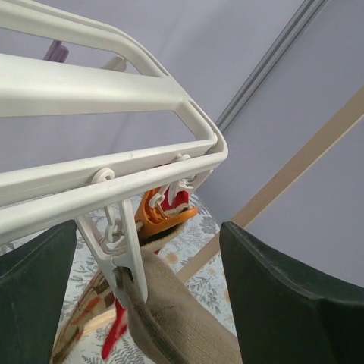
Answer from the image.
Prompt: Follow the gripper's pointing line: does it get within 21 mm of the orange clip located at x=164, y=216? Reply YES or NO.
Response: NO

Prompt: how far sideways is the white clip located at x=122, y=250 from the tool tip
I need it in mm. Number only. Count right as positive.
Response: -13

Prompt: How far forward must the end effector still travel before its fingertips draw level with the orange clip located at x=164, y=216 (mm)? Number only.
Response: 37

